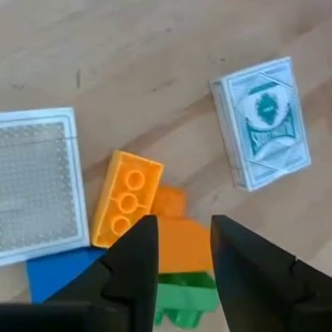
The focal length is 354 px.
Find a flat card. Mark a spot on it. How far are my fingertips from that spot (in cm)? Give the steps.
Where the fingertips would meet: pixel (181, 226), depth ≈ 11.0 cm
Flat card: pixel (24, 184), depth ≈ 21.1 cm
Ahead = object depth − fingertip depth = 21.1 − 11.0 = 10.1 cm
Right of the fingertips ≈ -8.4 cm
Down from the fingertips ≈ -0.7 cm
Distance = √(ahead² + right² + down²) = √(10.1² + (-8.4)² + (-0.7)²) = 13.2 cm
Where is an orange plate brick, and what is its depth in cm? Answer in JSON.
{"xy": [126, 196], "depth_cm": 23.5}
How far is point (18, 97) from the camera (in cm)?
22.2
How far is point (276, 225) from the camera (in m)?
0.31
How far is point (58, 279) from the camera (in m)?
0.21
